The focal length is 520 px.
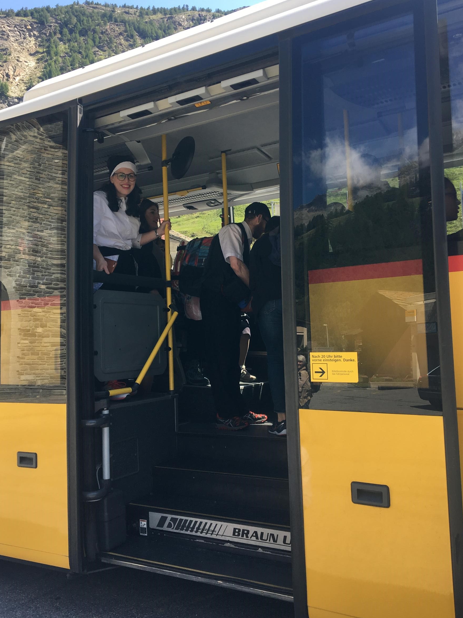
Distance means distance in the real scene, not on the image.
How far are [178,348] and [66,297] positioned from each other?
168 centimetres

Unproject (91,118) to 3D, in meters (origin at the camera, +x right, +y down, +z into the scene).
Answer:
(-0.82, -1.11, 3.00)

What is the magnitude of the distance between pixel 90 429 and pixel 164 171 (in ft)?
6.65

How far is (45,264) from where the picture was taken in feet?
9.82

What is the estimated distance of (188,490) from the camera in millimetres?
3303

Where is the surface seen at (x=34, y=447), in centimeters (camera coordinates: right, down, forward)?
(-112, 79, 296)

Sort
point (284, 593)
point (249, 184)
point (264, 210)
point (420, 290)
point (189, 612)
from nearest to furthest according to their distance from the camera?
point (420, 290) < point (284, 593) < point (189, 612) < point (264, 210) < point (249, 184)

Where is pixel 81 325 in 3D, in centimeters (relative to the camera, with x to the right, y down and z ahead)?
(-83, 9, 288)

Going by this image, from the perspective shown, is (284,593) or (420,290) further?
(284,593)

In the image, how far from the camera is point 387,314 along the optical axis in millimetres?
2082

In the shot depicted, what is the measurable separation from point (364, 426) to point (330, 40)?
1665mm

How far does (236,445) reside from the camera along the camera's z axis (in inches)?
134

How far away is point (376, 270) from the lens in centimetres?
213

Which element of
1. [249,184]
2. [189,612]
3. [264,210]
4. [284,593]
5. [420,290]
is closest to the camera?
[420,290]

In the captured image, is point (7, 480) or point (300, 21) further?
point (7, 480)

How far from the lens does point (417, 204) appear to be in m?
2.04

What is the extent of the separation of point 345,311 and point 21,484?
2.14 metres

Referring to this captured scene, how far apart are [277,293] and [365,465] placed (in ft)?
5.24

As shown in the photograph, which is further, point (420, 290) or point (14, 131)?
point (14, 131)

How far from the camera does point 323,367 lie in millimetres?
2193

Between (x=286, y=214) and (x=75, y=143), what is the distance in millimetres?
1388

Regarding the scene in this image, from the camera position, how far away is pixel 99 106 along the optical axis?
2.95 m

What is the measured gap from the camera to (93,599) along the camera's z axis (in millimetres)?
3126
